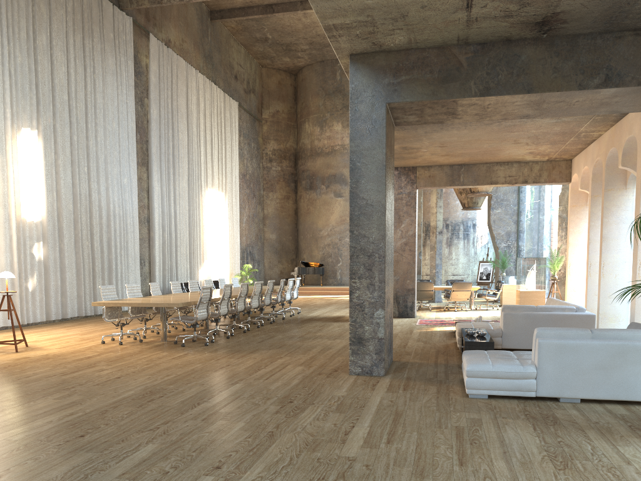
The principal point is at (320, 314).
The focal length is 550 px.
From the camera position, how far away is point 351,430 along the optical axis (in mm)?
4542

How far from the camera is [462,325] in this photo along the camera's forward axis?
29.7ft

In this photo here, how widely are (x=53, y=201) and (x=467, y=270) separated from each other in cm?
1941

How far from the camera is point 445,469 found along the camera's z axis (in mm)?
3668

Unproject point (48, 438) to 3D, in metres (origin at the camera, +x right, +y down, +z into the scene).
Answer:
(-2.16, 0.98, 4.36)

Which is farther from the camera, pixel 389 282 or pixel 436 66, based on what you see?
pixel 389 282

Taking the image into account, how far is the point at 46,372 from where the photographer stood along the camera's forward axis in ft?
23.2

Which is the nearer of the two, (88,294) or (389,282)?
(389,282)

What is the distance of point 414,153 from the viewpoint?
12.3 meters

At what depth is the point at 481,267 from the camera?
23.0 metres

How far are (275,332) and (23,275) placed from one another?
5.83 meters

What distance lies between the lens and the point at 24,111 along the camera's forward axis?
12.2 m

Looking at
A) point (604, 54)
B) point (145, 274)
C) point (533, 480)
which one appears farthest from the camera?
point (145, 274)

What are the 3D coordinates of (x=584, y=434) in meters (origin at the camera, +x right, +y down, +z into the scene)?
(2.12, 0.96, 4.42)

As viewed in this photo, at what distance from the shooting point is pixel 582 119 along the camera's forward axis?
947cm

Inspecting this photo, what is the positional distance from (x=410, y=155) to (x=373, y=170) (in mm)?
6338

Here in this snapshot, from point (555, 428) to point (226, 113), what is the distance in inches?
869

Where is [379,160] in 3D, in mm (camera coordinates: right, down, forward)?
(698, -1839, 6560)

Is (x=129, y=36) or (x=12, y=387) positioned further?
(x=129, y=36)

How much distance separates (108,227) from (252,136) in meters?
13.7

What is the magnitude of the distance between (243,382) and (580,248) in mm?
10234

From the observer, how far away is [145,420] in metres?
4.86

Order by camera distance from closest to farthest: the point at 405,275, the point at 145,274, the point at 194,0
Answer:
the point at 405,275
the point at 194,0
the point at 145,274
